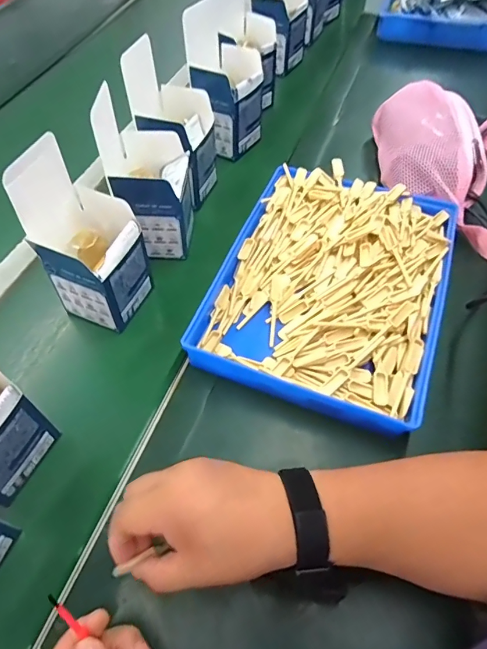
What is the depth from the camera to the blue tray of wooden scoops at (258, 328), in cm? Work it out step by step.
Opposite edges: (181, 337), (428, 391)
Physical size across the view: about 28.9 cm
Size in the image = sqrt((428 - 181)^2 + (391 - 337)^2) = 253 px
Focal length: about 410 px
Distance = focal length * physical size / size in the image = 410 * 28.9 / 253 = 46.8 cm
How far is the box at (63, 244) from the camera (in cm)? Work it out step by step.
Opposite edges: (32, 144), (130, 321)
Physical size across the view: about 21.1 cm
Size in the image = sqrt((130 - 32)^2 + (321 - 144)^2) = 202 px
Distance = focal length * physical size / size in the image = 410 * 21.1 / 202 = 42.8 cm
